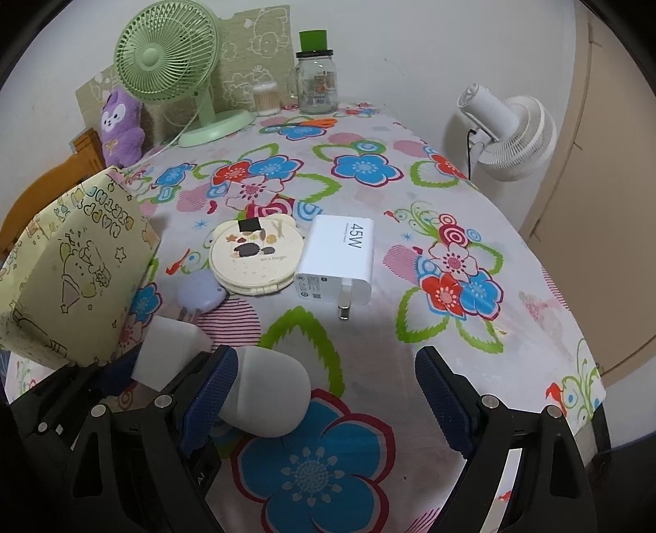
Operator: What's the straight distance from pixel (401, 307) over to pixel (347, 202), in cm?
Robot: 11.8 centimeters
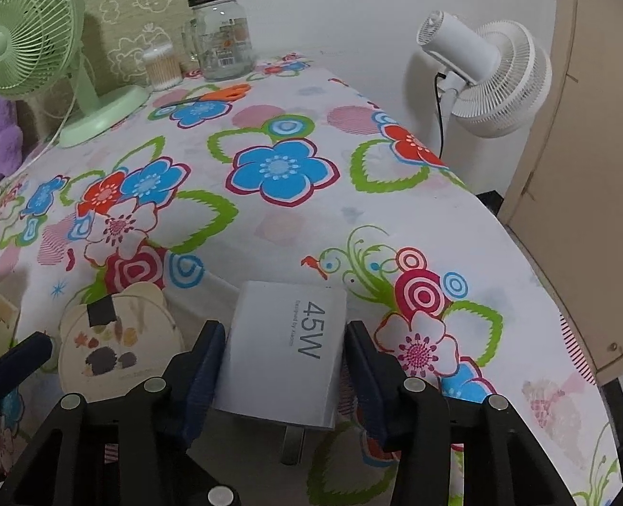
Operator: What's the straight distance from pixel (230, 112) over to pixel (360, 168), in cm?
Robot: 16.9 centimeters
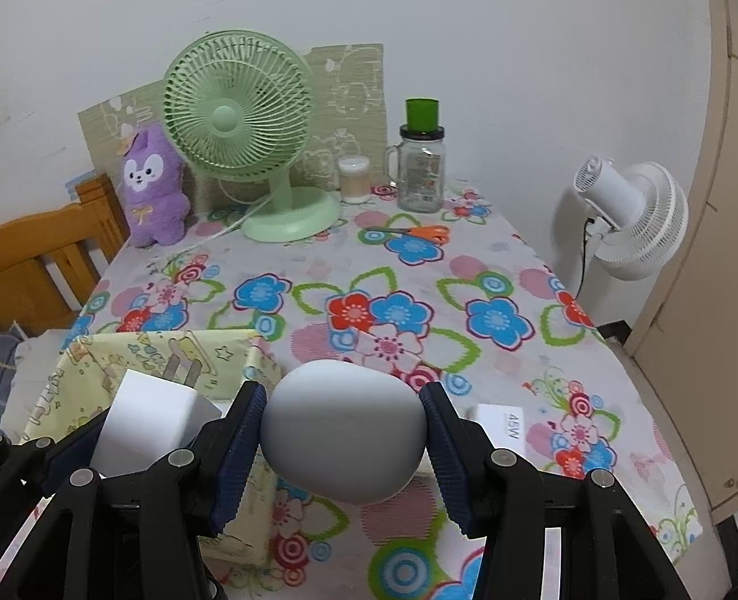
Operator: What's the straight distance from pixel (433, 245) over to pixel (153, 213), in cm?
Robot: 46.2 centimeters
